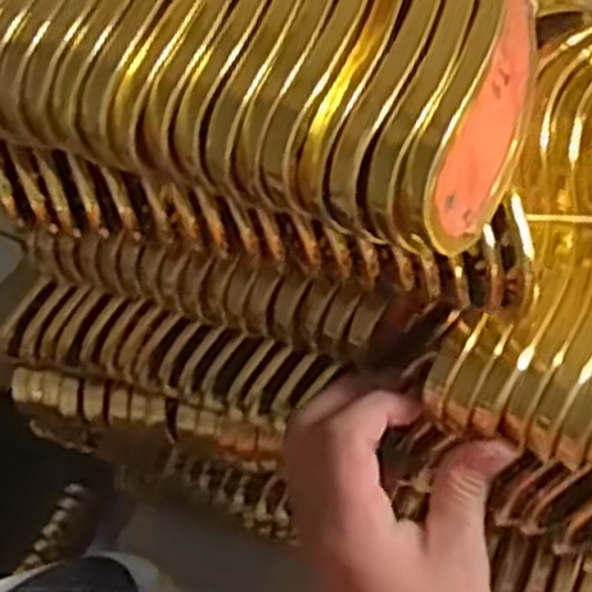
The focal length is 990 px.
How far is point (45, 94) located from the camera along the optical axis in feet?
1.180

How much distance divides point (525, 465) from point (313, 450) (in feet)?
0.347

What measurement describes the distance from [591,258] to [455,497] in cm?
11.9

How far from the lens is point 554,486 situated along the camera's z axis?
0.452 metres

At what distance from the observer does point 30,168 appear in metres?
0.418

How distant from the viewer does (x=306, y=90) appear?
333 millimetres

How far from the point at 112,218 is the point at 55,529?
0.399 m

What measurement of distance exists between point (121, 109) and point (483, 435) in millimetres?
193

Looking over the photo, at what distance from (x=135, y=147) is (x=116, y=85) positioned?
2.3 centimetres

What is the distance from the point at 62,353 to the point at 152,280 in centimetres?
10.0

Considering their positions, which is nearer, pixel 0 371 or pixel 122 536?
pixel 0 371

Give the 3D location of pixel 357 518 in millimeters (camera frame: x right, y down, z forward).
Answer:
(25, 88, 403)

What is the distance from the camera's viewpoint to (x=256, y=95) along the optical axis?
0.336 m

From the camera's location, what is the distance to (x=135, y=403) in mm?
595

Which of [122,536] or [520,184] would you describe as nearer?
[520,184]

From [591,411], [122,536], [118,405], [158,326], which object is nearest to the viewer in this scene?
[591,411]

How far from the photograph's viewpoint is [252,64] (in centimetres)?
34.1

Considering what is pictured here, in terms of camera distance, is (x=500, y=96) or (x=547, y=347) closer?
(x=500, y=96)

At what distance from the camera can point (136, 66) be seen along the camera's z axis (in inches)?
13.72

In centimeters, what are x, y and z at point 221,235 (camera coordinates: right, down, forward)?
(-3.0, -2.5, 40.4)

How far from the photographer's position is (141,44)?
0.351 meters

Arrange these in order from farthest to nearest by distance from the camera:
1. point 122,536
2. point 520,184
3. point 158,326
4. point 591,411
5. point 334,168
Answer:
point 122,536 > point 158,326 > point 520,184 > point 591,411 > point 334,168

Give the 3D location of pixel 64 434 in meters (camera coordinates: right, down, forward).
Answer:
(-0.158, 0.094, 0.695)
